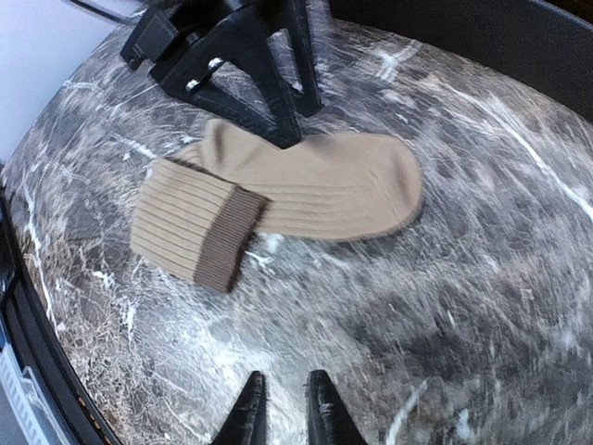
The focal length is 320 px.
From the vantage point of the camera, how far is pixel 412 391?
14.6 cm

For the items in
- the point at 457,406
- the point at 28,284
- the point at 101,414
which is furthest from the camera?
the point at 28,284

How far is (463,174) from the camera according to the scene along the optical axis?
179 mm

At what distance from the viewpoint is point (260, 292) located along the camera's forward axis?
190 mm

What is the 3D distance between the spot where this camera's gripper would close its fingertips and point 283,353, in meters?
0.083

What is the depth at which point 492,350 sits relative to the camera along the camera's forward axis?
5.51 inches

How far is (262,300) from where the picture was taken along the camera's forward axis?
0.188 metres

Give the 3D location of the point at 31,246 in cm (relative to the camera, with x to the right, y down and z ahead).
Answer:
(-29.3, 2.6, 28.0)

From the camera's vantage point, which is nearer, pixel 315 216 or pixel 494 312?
pixel 494 312

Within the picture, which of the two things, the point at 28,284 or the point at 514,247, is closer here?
the point at 514,247

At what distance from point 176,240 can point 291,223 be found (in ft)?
0.281

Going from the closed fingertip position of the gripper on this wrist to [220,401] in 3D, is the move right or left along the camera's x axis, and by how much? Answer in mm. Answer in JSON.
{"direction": "left", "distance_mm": 42}

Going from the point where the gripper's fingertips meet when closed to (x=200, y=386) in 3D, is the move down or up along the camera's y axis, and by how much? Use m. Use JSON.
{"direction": "down", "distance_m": 0.051}

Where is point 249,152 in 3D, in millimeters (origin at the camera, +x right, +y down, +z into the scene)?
(-28, -52, 230)

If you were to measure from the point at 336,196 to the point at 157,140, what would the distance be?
175 millimetres

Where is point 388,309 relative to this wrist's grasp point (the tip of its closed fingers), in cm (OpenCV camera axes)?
(5.5, -0.4, 7.2)

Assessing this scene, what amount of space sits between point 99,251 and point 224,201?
0.416 feet

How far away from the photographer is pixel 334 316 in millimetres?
173

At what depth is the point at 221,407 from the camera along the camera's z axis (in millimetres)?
170

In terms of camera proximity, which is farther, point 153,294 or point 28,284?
point 28,284

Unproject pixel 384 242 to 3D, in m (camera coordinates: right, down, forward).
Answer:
(0.056, 0.011, 0.180)

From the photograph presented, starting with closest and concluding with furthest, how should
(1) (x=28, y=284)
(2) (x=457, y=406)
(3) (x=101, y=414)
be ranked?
(2) (x=457, y=406) → (3) (x=101, y=414) → (1) (x=28, y=284)

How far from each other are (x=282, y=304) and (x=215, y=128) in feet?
0.498

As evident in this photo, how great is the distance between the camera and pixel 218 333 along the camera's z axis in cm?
18.8

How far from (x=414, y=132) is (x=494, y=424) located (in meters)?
0.189

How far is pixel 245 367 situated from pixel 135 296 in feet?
0.333

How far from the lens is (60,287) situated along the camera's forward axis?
0.243 metres
